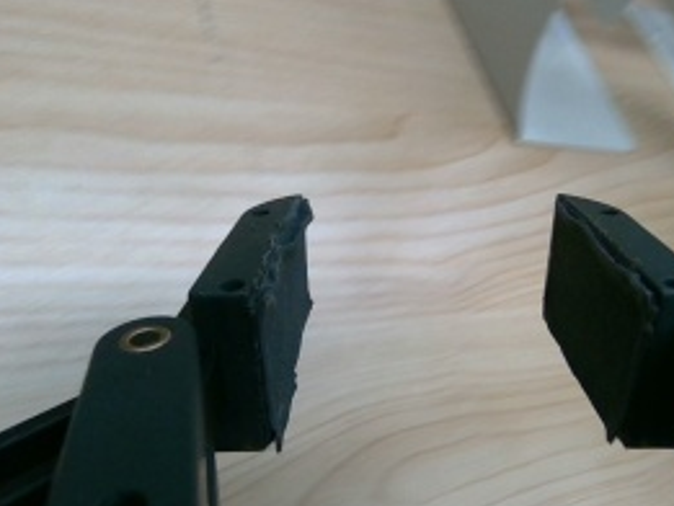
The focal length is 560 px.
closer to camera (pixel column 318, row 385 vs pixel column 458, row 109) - Pixel column 318, row 385.
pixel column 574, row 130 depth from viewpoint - 260 millimeters.
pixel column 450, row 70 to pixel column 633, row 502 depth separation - 82 millimeters.
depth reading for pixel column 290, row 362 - 90 millimeters.
